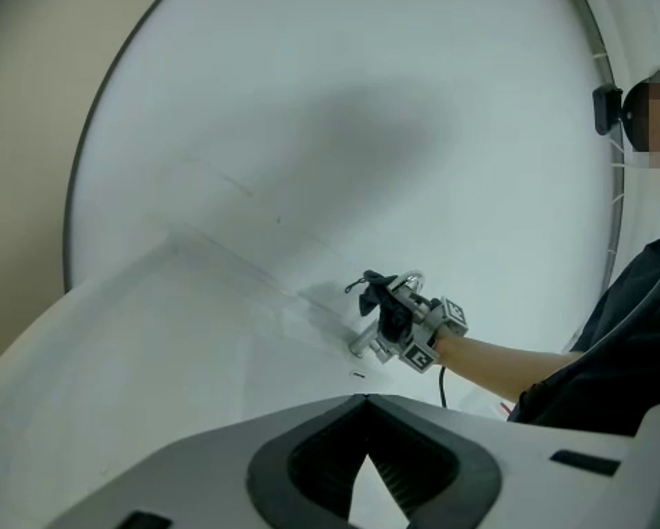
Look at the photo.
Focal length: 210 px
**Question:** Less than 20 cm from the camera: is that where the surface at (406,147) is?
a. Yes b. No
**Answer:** b. No

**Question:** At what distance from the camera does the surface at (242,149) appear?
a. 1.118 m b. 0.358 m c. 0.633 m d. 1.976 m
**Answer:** b. 0.358 m

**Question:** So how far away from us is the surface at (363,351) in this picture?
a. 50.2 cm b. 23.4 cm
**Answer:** a. 50.2 cm

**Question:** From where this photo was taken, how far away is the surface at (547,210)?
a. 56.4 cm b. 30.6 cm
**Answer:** a. 56.4 cm

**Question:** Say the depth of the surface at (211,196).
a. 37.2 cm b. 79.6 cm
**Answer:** a. 37.2 cm

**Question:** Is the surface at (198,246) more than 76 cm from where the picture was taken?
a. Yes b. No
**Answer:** b. No

